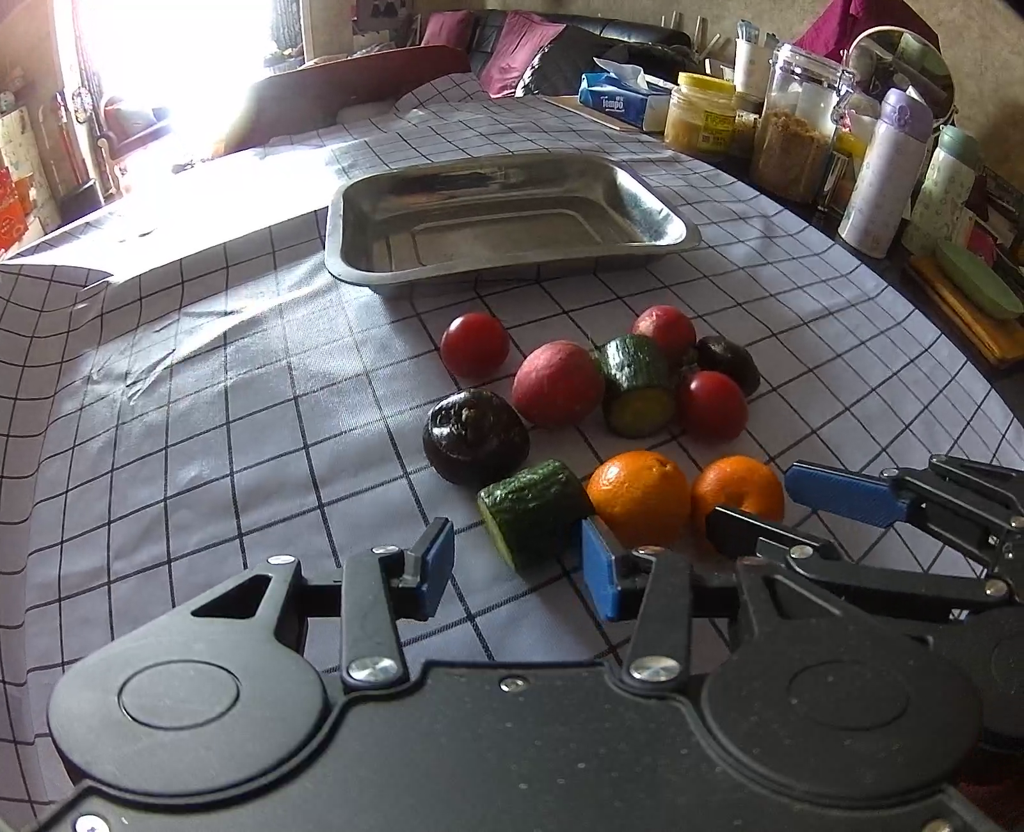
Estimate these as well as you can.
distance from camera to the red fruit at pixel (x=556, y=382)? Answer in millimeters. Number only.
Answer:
197
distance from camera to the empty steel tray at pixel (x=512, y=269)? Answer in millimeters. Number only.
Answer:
281
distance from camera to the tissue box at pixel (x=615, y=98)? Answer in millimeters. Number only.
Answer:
571
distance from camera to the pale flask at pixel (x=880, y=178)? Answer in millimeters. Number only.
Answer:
334
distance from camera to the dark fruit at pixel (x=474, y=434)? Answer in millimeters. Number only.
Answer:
189
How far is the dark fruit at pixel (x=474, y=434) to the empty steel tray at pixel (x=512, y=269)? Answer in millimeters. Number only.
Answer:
134
